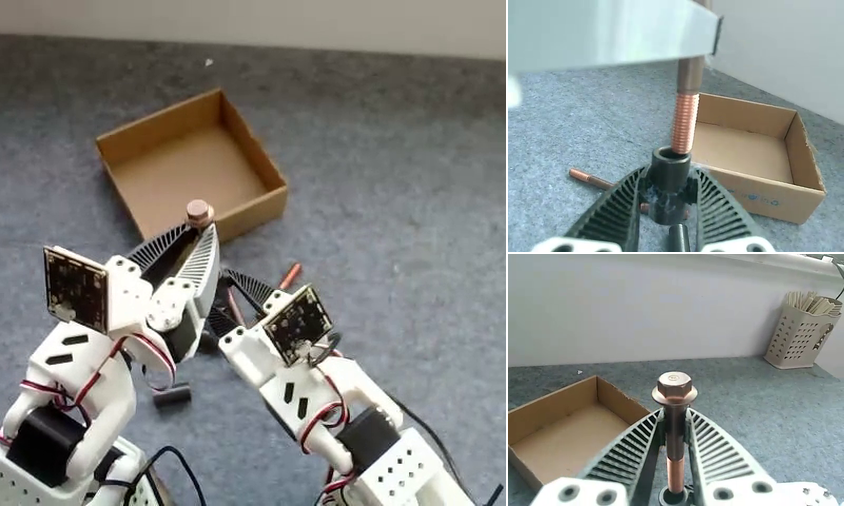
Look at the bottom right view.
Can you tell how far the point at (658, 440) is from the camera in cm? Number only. 12.0
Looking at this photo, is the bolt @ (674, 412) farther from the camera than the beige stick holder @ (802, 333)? no
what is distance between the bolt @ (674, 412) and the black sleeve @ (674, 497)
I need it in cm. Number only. 6.7
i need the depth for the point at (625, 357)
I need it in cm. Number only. 51.9
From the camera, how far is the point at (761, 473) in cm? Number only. 8.1
